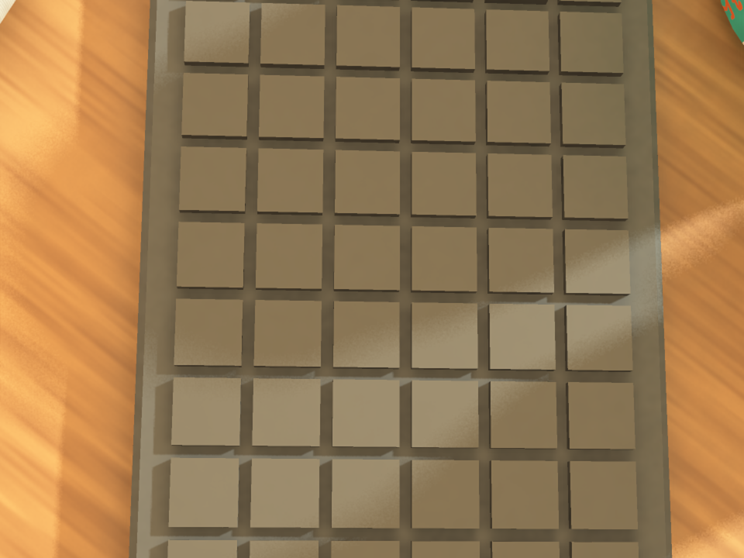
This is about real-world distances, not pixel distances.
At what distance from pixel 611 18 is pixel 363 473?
13.2 centimetres

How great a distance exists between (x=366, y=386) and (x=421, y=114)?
70mm

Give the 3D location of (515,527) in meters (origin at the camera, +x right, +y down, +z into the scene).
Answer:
(0.034, 0.059, 0.316)

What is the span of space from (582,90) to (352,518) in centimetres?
12.1

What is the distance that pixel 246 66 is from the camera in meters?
0.336

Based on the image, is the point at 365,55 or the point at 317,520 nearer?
the point at 317,520

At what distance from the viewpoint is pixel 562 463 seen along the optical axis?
323 millimetres

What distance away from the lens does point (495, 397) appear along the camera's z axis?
322 millimetres

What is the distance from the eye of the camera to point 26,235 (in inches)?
13.35

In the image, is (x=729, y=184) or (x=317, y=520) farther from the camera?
(x=729, y=184)

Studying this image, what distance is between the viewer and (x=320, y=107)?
1.090 feet

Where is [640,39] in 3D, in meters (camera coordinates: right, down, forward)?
(0.069, -0.062, 0.344)

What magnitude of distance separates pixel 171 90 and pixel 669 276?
5.37 inches

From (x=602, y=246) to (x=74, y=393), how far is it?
0.447 feet

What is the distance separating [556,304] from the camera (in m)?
0.330

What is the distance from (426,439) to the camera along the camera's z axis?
319 millimetres

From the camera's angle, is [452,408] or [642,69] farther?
[642,69]

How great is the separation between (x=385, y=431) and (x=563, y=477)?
45 millimetres

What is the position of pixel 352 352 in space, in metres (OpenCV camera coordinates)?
(-0.005, 0.018, 0.321)

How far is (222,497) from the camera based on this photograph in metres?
0.313

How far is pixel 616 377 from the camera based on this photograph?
327mm
